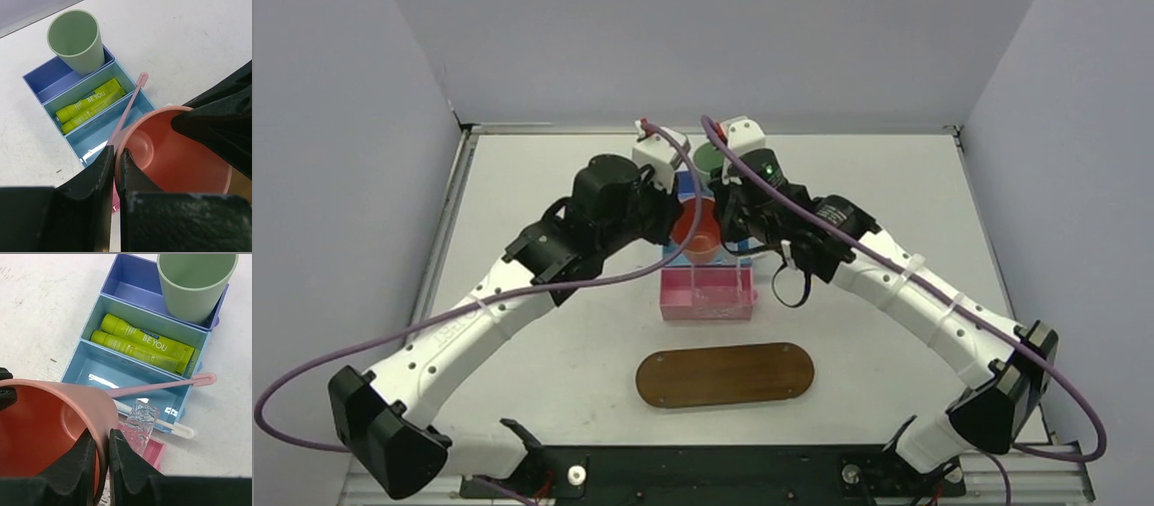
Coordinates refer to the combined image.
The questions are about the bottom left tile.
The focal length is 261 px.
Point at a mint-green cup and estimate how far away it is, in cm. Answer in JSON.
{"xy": [197, 277], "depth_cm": 36.1}
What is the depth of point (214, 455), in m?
0.400
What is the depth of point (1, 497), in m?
0.032
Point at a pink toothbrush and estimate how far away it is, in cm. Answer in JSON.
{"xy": [161, 386], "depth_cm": 35.5}
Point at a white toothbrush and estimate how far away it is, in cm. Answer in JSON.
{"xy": [171, 426], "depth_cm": 33.0}
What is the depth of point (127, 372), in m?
0.419
